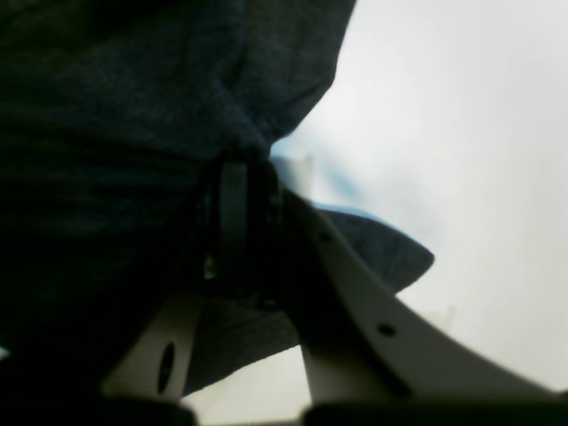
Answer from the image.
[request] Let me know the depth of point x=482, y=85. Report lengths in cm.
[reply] 12.8 centimeters from the camera.
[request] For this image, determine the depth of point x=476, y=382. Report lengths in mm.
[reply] Looks like 50 millimeters.
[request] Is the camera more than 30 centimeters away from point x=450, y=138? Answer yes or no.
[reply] no
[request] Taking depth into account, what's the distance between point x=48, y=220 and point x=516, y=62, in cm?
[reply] Best guess: 18.4 centimeters.
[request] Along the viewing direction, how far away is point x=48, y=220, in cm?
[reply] About 11.3 centimeters.
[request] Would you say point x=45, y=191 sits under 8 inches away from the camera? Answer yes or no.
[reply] yes
